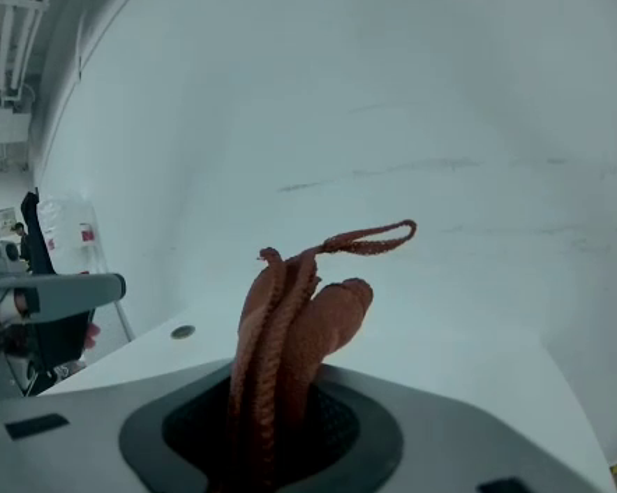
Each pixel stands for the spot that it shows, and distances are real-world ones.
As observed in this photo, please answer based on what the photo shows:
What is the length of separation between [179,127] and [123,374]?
628 mm

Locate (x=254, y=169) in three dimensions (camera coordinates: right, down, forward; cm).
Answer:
(-11.0, -16.4, 42.3)

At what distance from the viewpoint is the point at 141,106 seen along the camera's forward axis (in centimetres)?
50.3

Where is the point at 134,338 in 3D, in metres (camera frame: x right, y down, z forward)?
(-0.963, 0.521, 0.880)

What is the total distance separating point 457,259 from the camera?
333 millimetres

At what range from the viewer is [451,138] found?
0.299 metres

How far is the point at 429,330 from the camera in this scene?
0.371 metres

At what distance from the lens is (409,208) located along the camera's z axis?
34.5 centimetres

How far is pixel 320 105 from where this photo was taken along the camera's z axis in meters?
0.354

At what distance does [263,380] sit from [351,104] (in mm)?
414

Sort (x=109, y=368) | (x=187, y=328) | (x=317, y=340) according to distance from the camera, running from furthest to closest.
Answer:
(x=187, y=328)
(x=109, y=368)
(x=317, y=340)

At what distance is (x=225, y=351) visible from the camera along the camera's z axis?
39.5cm

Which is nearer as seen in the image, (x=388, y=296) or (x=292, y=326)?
(x=292, y=326)

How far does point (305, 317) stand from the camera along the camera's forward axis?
83 mm

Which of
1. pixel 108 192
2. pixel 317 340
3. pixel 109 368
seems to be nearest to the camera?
pixel 317 340

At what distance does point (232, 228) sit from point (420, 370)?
1.546 ft

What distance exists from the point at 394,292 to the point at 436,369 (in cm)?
15.0

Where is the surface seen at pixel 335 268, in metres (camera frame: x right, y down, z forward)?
(0.053, 0.043, 0.410)

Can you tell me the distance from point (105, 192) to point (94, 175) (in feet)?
0.598

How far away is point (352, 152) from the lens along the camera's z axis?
35.7 cm

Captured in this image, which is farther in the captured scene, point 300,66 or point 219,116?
point 219,116

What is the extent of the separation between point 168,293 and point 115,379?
385mm

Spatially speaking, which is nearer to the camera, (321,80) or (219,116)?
(321,80)
